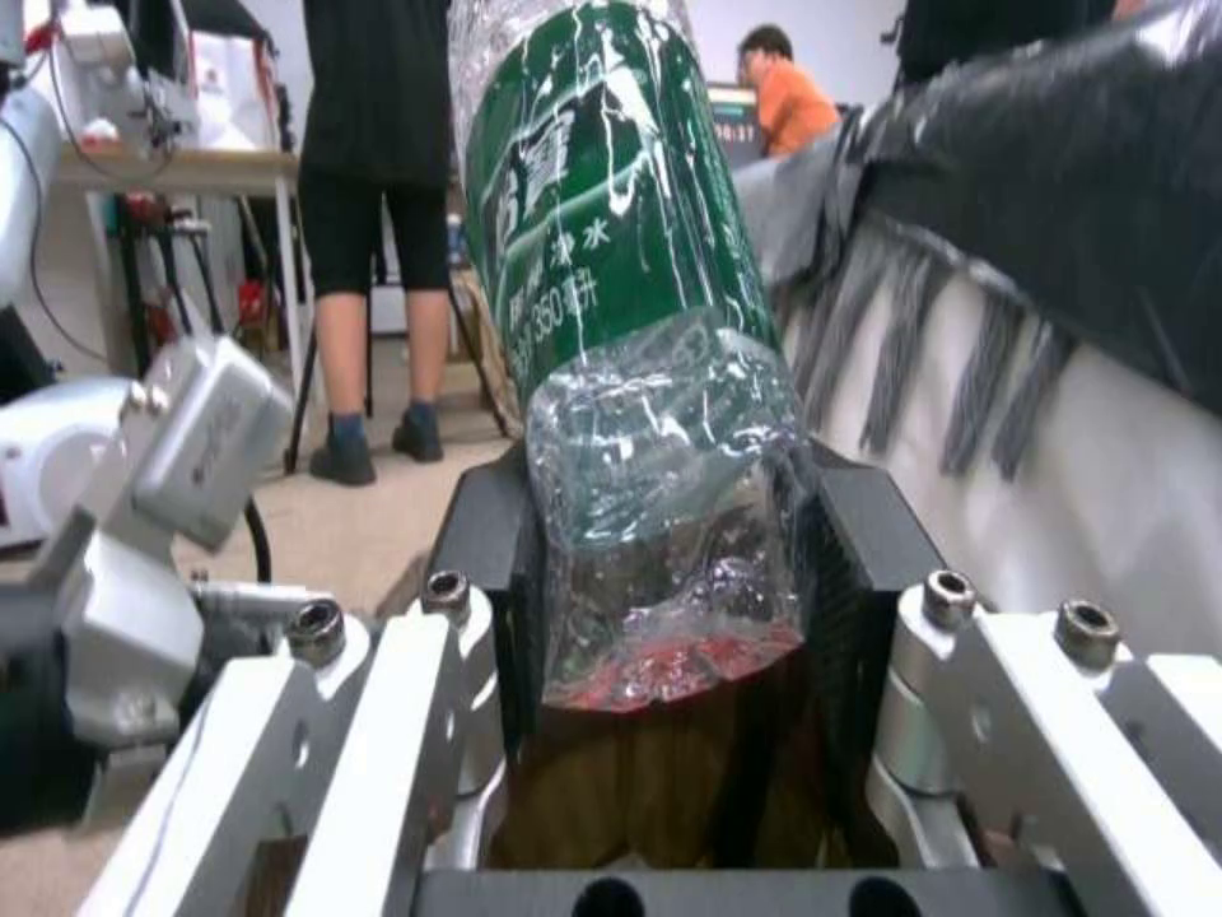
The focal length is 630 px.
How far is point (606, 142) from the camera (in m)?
0.124
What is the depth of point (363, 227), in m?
1.518
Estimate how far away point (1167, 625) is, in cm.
23.6
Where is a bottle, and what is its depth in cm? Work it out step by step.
Pixel: (570, 240)
Endpoints: (510, 360), (770, 317)
Span in the image = √((770 − 510)² + (360 − 317)²) = 264 px
True span ≈ 5.2 cm
Distance = focal length × true span / span in the image = 630 × 5.2 / 264 = 12.4 cm
